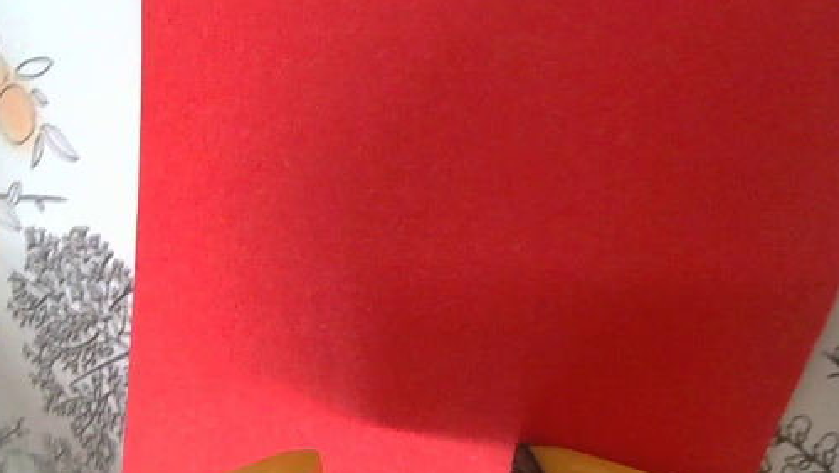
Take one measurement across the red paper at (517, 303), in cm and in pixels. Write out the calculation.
Actual size ≈ 10.4 cm
Edges: (139, 246), (809, 348)
Size in the image = √((809 − 139)² + (348 − 246)²) = 678 px
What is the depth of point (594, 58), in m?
0.078
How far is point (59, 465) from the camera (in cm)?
16.1
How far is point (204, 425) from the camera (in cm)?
12.3
